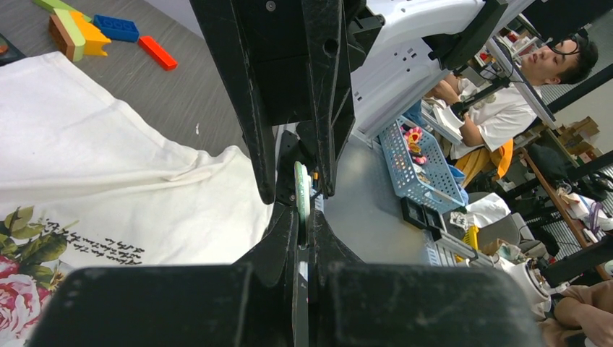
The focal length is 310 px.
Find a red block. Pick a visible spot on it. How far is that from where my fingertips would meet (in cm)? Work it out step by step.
Where the fingertips would meet: pixel (299, 213), depth ≈ 14.9 cm
Red block: pixel (147, 43), depth ≈ 59.2 cm
Ahead = object depth − fingertip depth = 59.2 − 14.9 = 44.3 cm
Right of the fingertips ≈ -30.0 cm
Down from the fingertips ≈ -26.8 cm
Distance = √(ahead² + right² + down²) = √(44.3² + (-30.0)² + (-26.8)²) = 59.8 cm
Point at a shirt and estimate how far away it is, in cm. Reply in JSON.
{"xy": [505, 116], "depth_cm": 153.3}
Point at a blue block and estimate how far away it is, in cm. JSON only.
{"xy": [120, 29], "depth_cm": 55.6}
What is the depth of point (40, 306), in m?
0.305
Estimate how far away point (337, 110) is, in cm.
19.8
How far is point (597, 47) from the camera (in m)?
1.392
